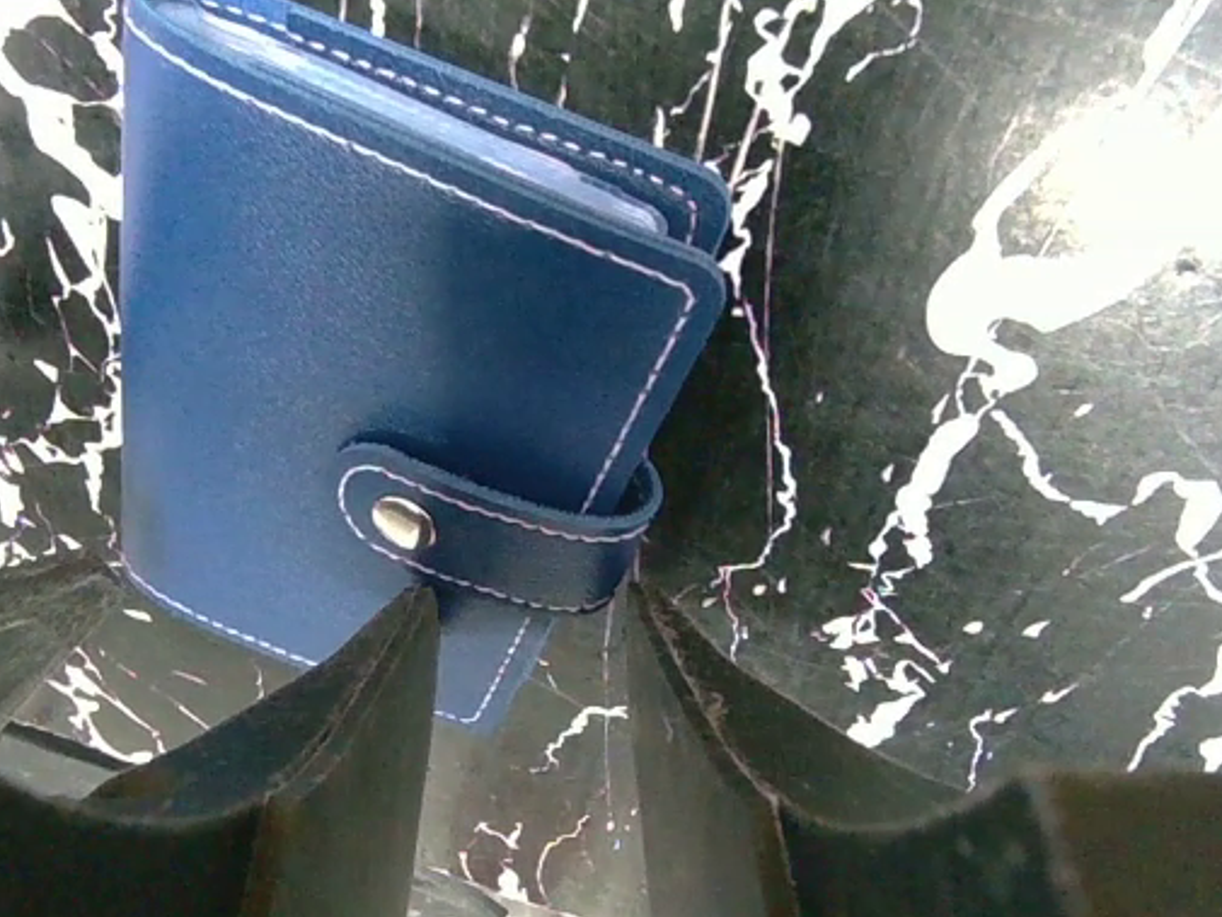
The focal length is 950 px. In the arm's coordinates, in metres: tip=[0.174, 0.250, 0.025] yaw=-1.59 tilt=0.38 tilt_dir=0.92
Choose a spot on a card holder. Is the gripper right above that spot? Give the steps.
Card holder: pixel (369, 352)
Spot straight below the gripper: (528, 607)
Error right in the picture ≈ -0.018 m
Error up in the picture ≈ 0.047 m
Picture right, in the arm's axes = (cos(yaw), sin(yaw)) = (cos(-1.59), sin(-1.59)) = (-0.019, -1.000)
Picture up, in the arm's axes = (-sin(yaw), cos(yaw)) = (1.000, -0.019)
Move = error right × picture right + error up × picture up = -0.018 × (-0.019, -1.000) + 0.047 × (1.000, -0.019) = (0.047, 0.017) m
Goal = tip + move = (0.174, 0.250) + (0.047, 0.017) = (0.221, 0.267) m
Length of the move = √(0.047² + 0.017²) = 0.050 m
Lined up (within 0.02 m)? 0.050 ≥ 0.02, so no
